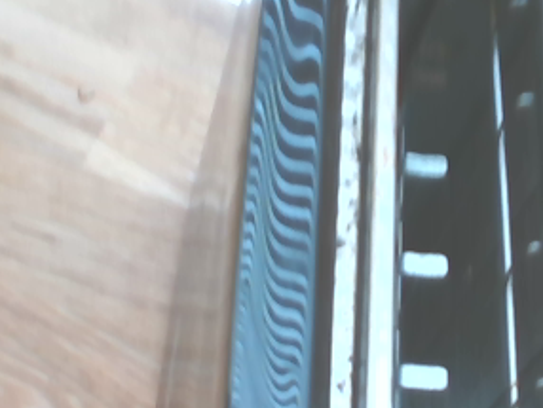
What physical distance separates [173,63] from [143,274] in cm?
7.8

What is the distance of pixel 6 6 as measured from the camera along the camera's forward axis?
1.217 ft

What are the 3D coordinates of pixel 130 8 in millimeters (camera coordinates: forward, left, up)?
(380, 46, 63)

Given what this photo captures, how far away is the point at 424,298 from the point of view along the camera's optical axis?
0.230m

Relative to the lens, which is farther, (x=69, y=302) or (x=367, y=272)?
(x=69, y=302)

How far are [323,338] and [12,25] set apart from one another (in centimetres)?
22.9

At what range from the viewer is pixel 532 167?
20.6 centimetres

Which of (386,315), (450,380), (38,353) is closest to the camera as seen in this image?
(386,315)

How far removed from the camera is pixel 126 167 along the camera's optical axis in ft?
1.139

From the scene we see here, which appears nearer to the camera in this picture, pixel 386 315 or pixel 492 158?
pixel 386 315

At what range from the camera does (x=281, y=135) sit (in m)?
0.191

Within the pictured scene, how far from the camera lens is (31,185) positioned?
0.338 metres

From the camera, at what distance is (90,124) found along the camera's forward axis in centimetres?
35.3

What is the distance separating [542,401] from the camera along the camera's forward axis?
0.181 metres

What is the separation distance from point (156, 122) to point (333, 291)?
0.192m

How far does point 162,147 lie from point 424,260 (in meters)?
0.139

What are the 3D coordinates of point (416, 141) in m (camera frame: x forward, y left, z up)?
(0.248, -0.031, 0.013)

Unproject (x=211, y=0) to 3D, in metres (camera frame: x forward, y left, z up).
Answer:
(0.388, 0.020, 0.067)

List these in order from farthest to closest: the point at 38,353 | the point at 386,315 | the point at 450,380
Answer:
1. the point at 38,353
2. the point at 450,380
3. the point at 386,315

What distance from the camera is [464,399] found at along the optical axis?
0.681 ft

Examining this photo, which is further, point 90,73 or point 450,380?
point 90,73

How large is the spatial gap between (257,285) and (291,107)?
0.036m
